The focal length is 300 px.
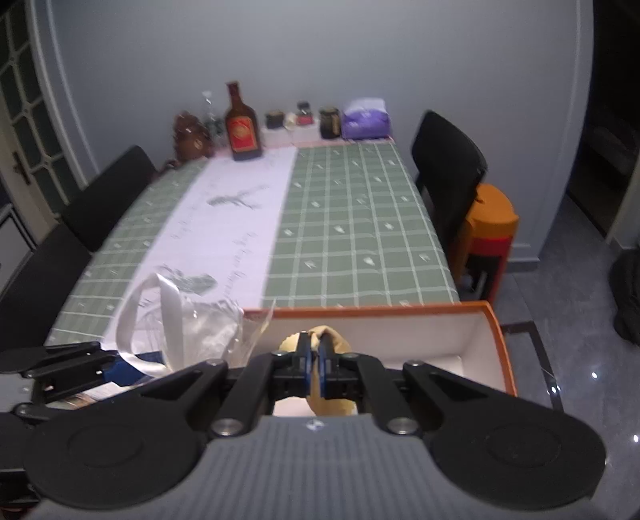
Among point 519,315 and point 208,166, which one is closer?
point 208,166

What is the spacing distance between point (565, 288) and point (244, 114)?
1749 mm

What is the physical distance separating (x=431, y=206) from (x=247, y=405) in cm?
67.2

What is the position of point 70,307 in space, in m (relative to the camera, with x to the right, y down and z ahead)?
(-0.554, 0.085, 0.500)

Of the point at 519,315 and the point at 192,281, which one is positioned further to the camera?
the point at 519,315

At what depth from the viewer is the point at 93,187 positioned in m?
0.665

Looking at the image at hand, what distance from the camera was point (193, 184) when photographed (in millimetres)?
801

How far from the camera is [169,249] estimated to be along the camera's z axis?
59.4 cm

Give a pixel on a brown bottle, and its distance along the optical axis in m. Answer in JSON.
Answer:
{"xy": [242, 124], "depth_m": 0.784}

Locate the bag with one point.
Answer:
(188, 320)

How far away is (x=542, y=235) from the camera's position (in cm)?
121.1

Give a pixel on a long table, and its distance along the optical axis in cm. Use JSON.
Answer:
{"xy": [352, 224], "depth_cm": 58.5}

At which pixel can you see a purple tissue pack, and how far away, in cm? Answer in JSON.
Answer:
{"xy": [366, 120], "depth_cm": 84.7}

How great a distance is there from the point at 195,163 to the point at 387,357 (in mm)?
879

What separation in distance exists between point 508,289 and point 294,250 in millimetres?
1268

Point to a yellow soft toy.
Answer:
[342, 345]

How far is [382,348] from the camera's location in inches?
13.67

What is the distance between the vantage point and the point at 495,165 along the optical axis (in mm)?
993

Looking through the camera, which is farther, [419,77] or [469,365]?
[419,77]

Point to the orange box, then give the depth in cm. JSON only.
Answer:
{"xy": [496, 332], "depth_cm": 25.8}

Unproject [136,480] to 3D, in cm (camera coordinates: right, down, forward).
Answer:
(-3.2, 3.7, 3.5)

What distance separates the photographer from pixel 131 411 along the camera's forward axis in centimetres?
5.6

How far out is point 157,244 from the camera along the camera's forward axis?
61.4 cm
